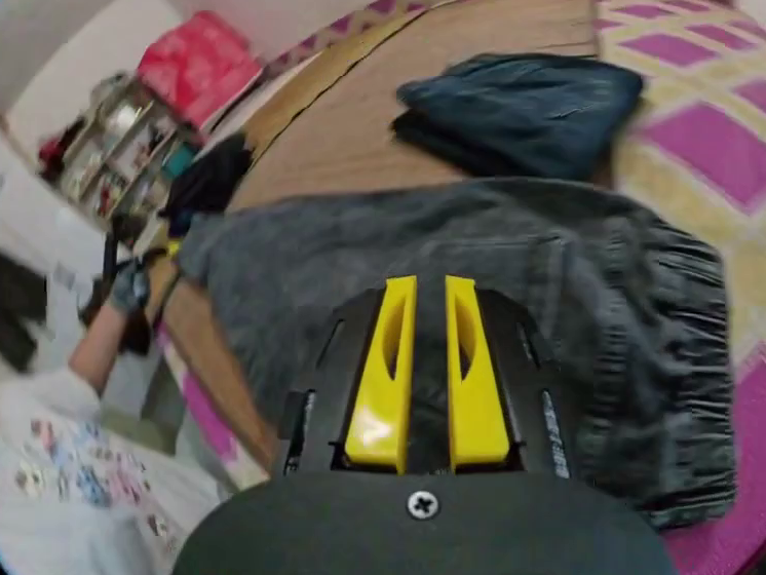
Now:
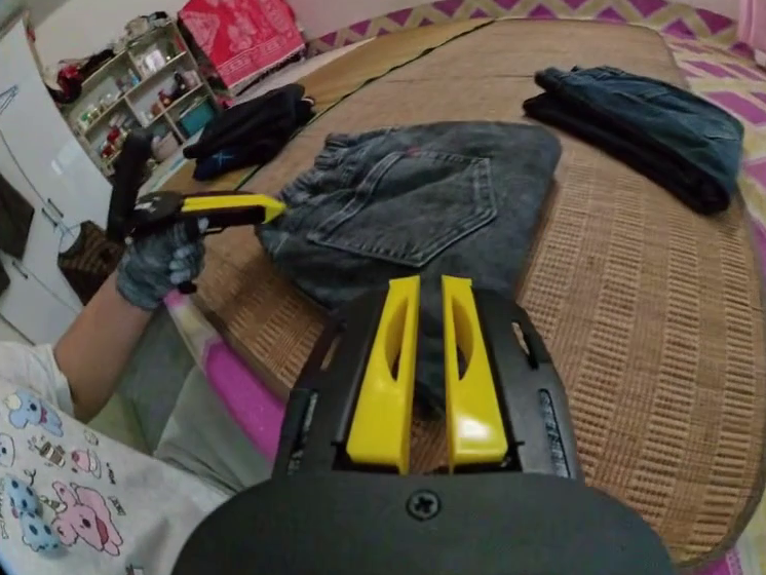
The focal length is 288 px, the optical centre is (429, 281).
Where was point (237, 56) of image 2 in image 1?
[202, 96]
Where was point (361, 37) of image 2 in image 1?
[311, 52]
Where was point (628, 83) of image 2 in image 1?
[495, 70]
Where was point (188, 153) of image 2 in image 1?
[162, 214]
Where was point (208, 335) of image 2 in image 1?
[184, 372]
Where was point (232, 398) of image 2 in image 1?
[198, 415]
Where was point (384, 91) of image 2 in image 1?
[305, 126]
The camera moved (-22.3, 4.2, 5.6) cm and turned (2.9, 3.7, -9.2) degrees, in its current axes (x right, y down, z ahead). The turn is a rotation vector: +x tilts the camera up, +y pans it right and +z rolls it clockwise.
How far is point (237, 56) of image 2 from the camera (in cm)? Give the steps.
In image 1: (202, 96)
Lens distortion: too large to triangulate
Estimated depth: about 164.5 cm
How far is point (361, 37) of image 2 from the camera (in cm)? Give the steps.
In image 1: (311, 52)
Lens distortion: too large to triangulate
Estimated depth: about 186.1 cm
